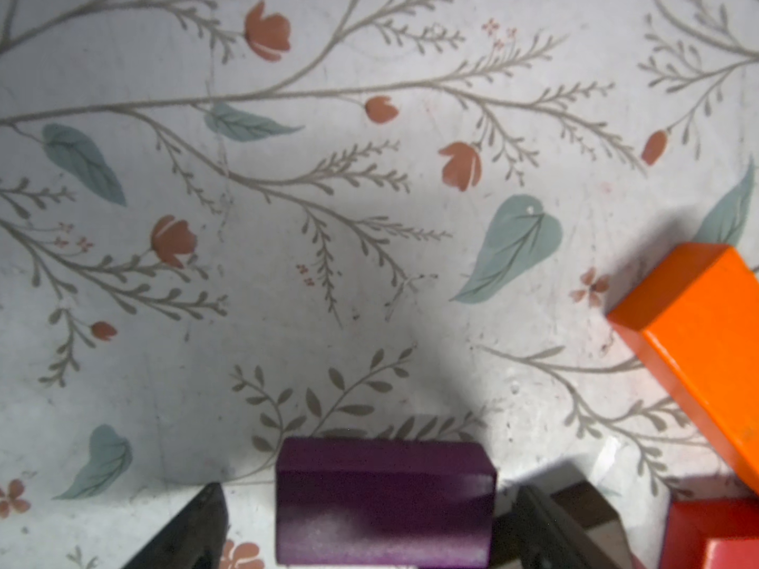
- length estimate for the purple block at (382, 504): 6 centimeters
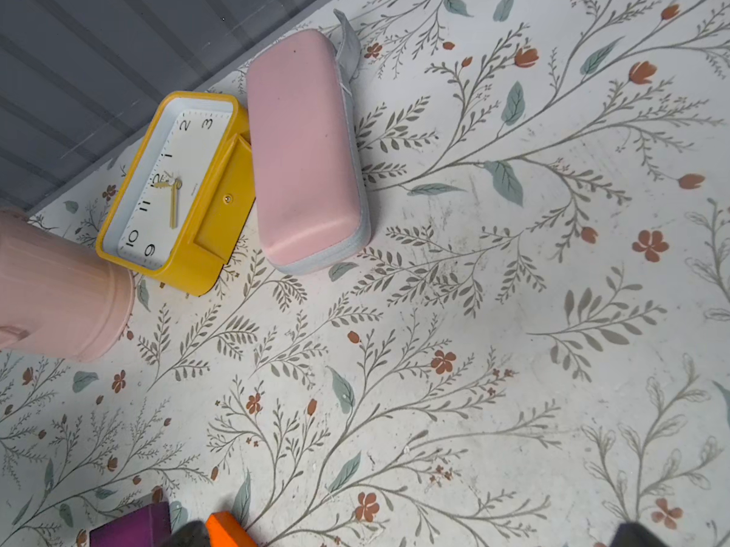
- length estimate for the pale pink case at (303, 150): 17 centimeters
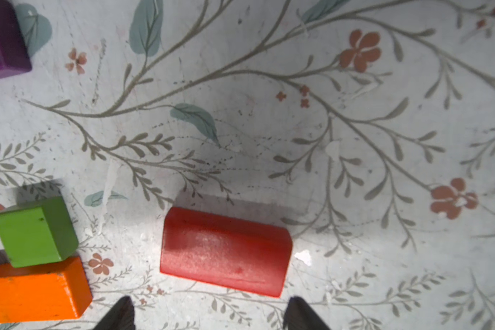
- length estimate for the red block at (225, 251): 6 centimeters
